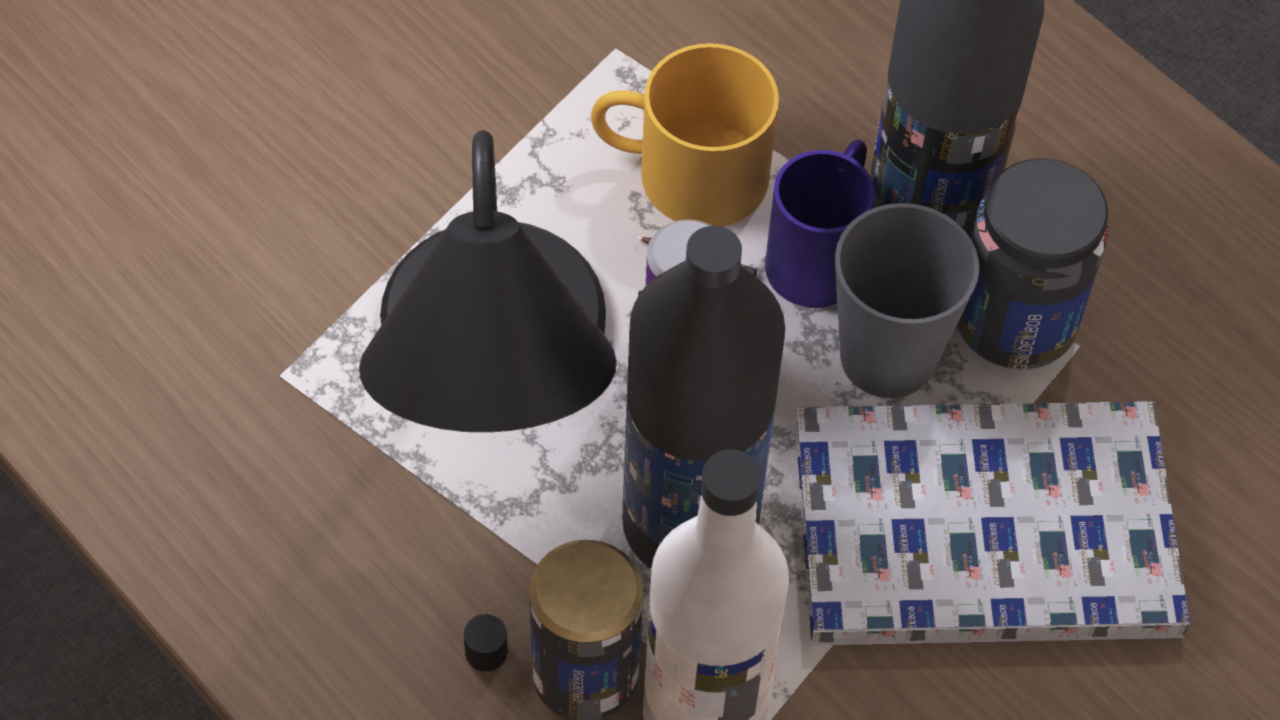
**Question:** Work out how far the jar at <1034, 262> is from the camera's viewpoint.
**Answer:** approx. 1.58 m

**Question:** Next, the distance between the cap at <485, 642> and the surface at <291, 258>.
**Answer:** approx. 0.33 m

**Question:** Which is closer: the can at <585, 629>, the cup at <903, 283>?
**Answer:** the can

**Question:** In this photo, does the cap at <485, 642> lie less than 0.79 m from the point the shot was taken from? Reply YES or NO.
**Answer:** NO

